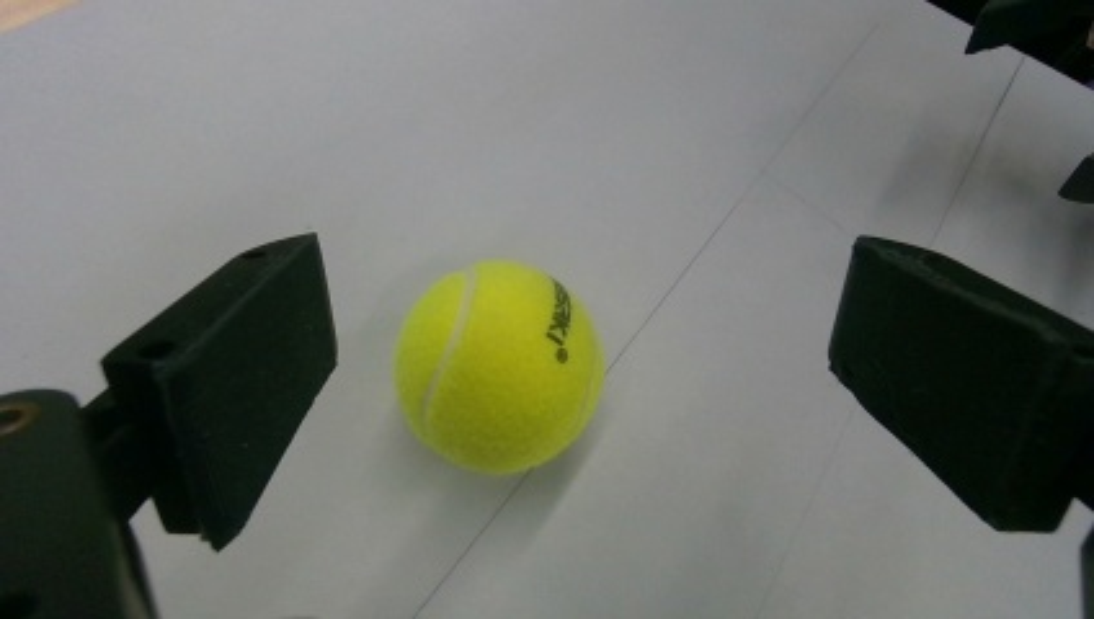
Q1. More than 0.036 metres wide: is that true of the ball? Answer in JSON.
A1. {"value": true}

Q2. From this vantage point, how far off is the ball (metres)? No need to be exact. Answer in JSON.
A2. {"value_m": 0.15}

